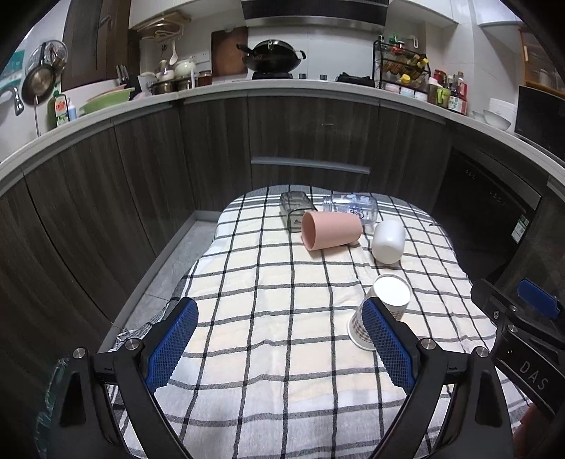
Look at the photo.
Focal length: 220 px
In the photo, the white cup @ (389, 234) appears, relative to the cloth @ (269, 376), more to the right.
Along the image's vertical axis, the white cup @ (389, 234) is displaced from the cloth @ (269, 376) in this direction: up.
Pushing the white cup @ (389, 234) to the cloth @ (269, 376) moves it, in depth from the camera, closer
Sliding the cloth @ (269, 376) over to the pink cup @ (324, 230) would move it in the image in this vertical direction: up.
